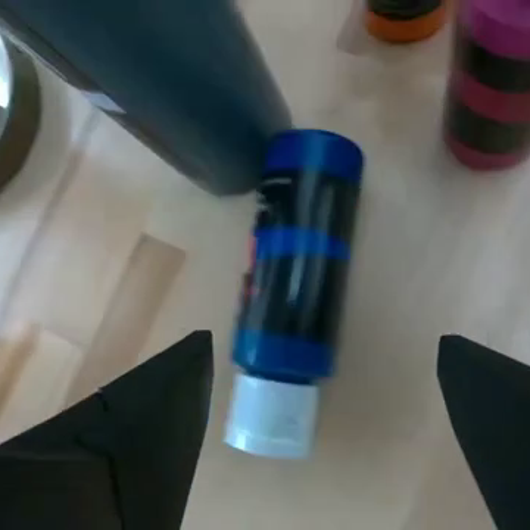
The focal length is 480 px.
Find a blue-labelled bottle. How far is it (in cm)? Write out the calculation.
Location: (306, 192)
Edges: (269, 455), (317, 132)
Apparent size = √((317 − 269)² + (455 − 132)²) = 327 px
Actual size ≈ 9.5 cm
Depth = focal length × actual size ÷ apparent size = 480 × 9.5 ÷ 327 = 13.9 cm
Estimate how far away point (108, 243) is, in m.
0.195
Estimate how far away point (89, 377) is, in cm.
18.7
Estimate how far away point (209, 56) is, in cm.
11.5
